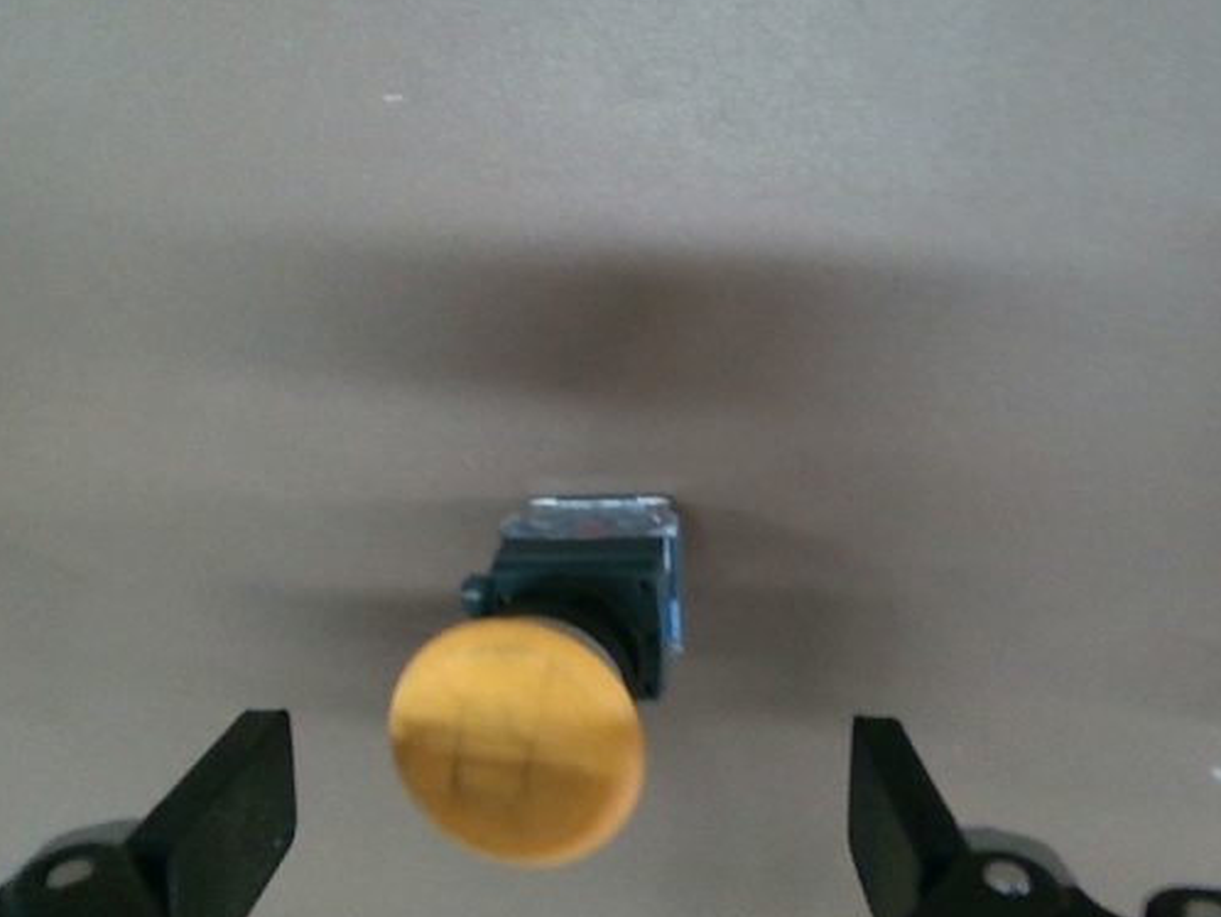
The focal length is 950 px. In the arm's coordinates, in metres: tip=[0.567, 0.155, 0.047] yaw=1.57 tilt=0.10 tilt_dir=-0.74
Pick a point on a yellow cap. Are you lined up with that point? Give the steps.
Yellow cap: pixel (516, 729)
Spot straight below the gripper: (581, 741)
Gap right in the image ~ -0.006 m
Gap up in the image ~ 0.017 m
Image right, in the arm's axes = (cos(yaw), sin(yaw)) = (cos(1.57), sin(1.57)) = (0.001, 1.000)
Image up, in the arm's axes = (-sin(yaw), cos(yaw)) = (-1.000, 0.001)
Move = gap right * image right + gap up * image up = -0.006 * (0.001, 1.000) + 0.017 * (-1.000, 0.001) = (-0.017, -0.006) m
Target = tip + move = (0.567, 0.155) + (-0.017, -0.006) = (0.550, 0.149) m
Distance to move = sqrt((-0.017)**2 + (-0.006)**2) = 0.018 m
Lined up (within 0.02 m)? 0.018 < 0.02, so yes
